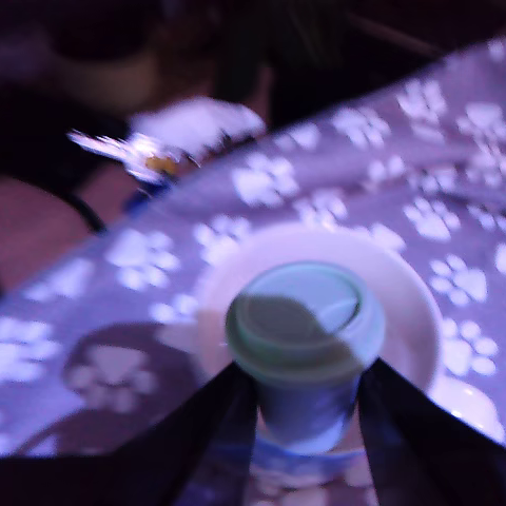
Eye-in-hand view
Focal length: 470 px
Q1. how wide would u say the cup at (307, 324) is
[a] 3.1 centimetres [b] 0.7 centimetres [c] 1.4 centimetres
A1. a

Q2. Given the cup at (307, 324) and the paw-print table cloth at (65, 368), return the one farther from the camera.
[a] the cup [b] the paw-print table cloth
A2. b

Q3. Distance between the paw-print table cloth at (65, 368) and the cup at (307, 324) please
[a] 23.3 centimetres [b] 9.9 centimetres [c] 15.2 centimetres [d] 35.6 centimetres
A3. c

